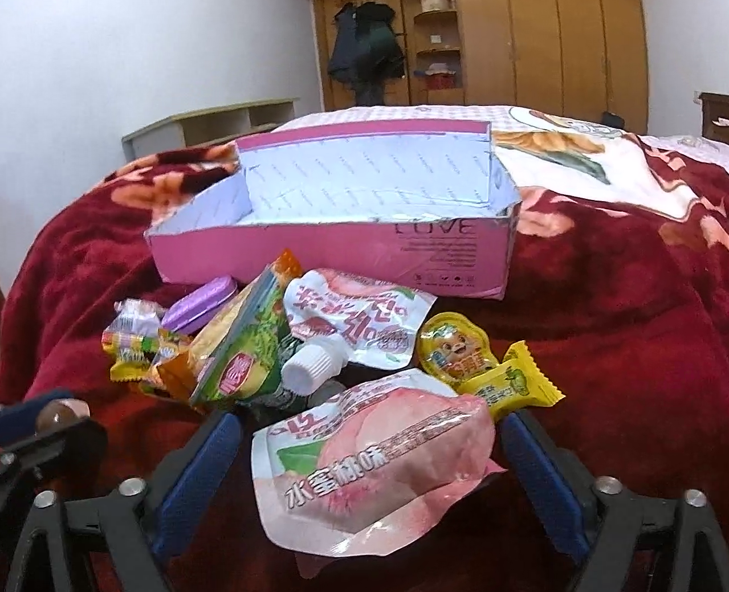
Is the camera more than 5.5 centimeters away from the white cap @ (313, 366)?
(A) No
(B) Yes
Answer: B
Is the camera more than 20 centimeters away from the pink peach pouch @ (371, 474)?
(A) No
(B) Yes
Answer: A
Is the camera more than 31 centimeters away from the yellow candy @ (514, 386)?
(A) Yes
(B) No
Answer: B
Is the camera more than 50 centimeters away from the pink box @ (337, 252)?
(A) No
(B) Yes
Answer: A
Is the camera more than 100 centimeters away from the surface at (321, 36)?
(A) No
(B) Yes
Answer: B
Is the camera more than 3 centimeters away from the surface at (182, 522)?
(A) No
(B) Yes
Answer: B
